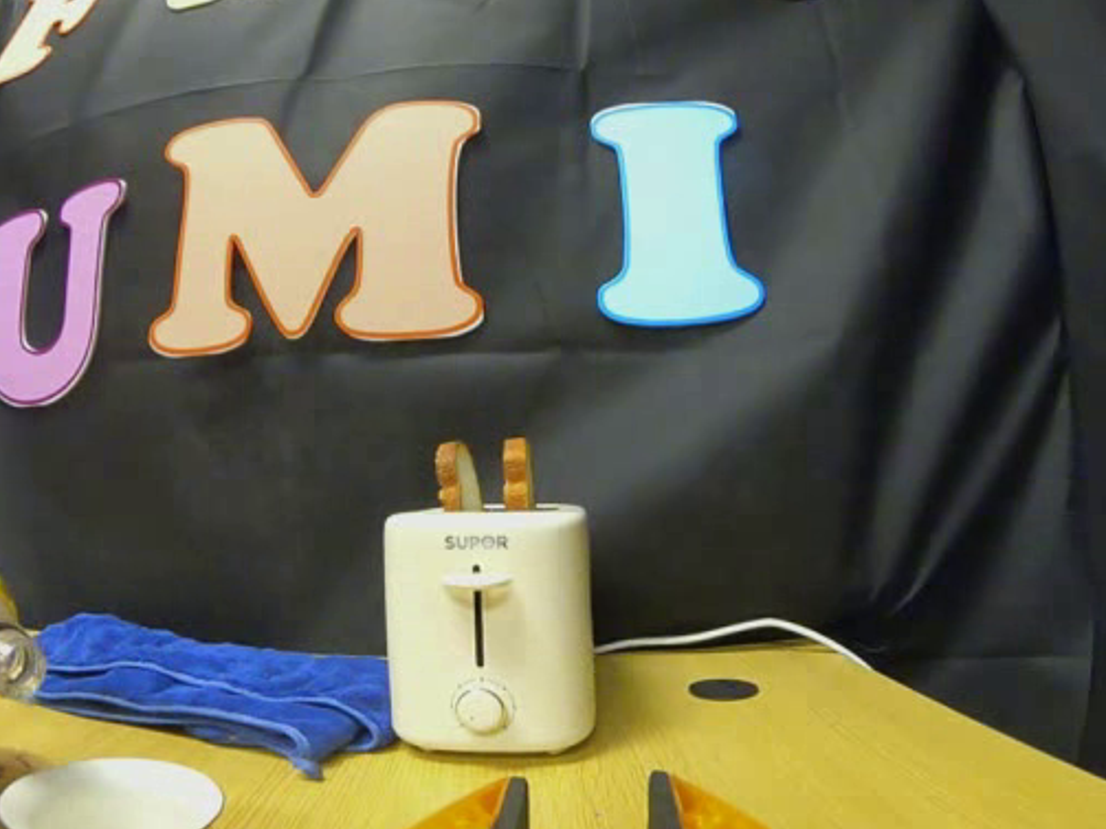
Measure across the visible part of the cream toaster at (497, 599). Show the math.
Actual span: about 13.1 cm
Opposite edges: (384, 604), (590, 596)
Span in the image = sqrt((590 - 384)^2 + (604 - 596)^2) = 206 px
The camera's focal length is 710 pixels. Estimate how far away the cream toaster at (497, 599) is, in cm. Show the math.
Depth = focal length * actual span / span in the image = 710 * 13.1 / 206 = 45.2 cm
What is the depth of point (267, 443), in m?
0.697
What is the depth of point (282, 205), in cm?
68.9
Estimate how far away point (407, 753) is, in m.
0.429
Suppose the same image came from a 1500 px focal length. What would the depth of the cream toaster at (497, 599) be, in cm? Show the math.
Depth = focal length * actual span / span in the image = 1500 * 13.1 / 206 = 95.4 cm
